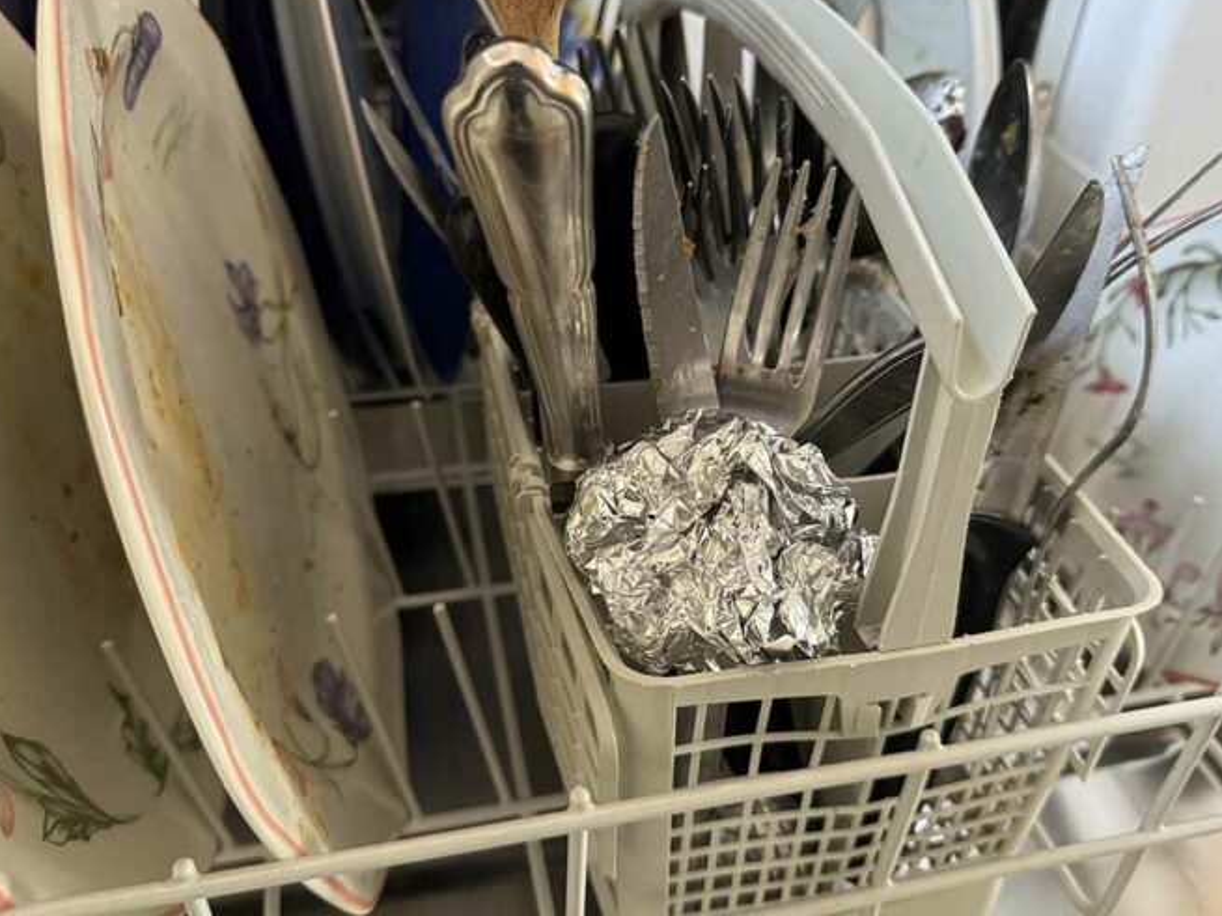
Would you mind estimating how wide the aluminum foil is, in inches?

2.5 inches wide.

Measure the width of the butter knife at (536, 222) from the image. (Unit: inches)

About 1.0 inches.

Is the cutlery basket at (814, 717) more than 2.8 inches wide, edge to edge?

Yes

